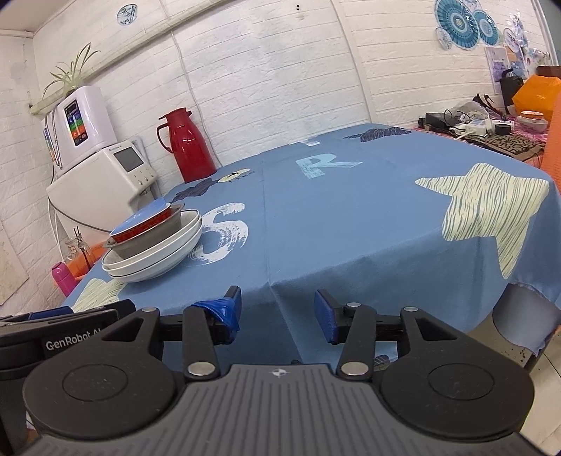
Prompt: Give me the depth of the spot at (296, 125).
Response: The distance from the camera to the spot at (296, 125) is 101.5 cm.

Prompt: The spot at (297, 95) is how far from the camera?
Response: The spot at (297, 95) has a depth from the camera of 96.5 cm.

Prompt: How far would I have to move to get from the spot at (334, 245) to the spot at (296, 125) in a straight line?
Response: Going straight from the spot at (334, 245) to the spot at (296, 125) covers 86.4 cm.

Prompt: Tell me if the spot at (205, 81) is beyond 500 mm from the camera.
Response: Yes

